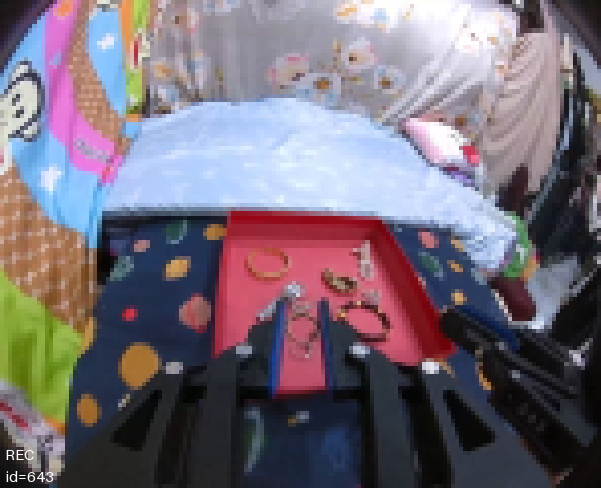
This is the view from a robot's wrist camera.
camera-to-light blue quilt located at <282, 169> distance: 47.1 cm
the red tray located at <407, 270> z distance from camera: 29.3 cm
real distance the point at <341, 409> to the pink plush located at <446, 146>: 104.1 cm
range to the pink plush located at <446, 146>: 79.8 cm
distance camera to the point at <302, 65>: 80.0 cm
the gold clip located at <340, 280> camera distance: 30.0 cm
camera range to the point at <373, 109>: 98.5 cm
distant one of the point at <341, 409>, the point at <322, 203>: the point at <322, 203>
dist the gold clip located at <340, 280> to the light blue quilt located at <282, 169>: 28.3 cm
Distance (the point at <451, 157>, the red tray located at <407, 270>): 83.0 cm
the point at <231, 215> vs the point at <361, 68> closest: the point at <231, 215>
